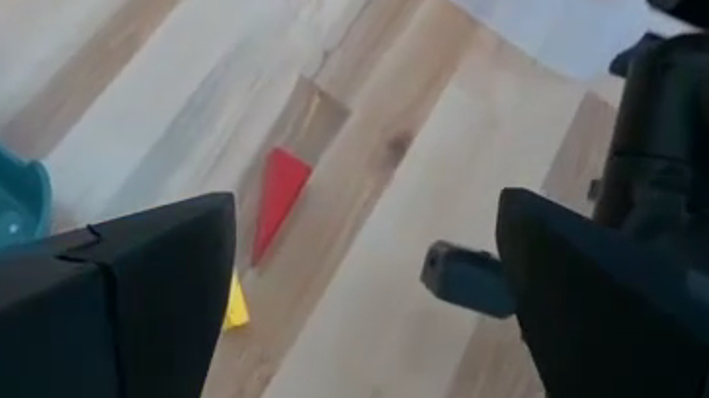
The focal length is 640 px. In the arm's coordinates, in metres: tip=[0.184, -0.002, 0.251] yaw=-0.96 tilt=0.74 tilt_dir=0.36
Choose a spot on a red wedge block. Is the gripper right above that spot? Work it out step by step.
Red wedge block: at (286, 174)
Going straight down, the gripper lands at: (225, 309)
Offset right in the picture ≈ 0.032 m
Offset up in the picture ≈ 0.077 m
Picture right, in the arm's axes = (cos(yaw), sin(yaw)) = (cos(-0.96), sin(-0.96)) = (0.574, -0.819)
Picture up, in the arm's axes = (-sin(yaw), cos(yaw)) = (0.819, 0.574)
Move = offset right * picture right + offset up * picture up = 0.032 * (0.574, -0.819) + 0.077 * (0.819, 0.574) = (0.081, 0.018) m
Target = tip + move = (0.184, -0.002) + (0.081, 0.018) = (0.265, 0.016) m
Length of the move = sqrt(0.081^2 + 0.018^2) = 0.083 m
Lined up (within 0.02 m)? 0.083 >= 0.02, so no
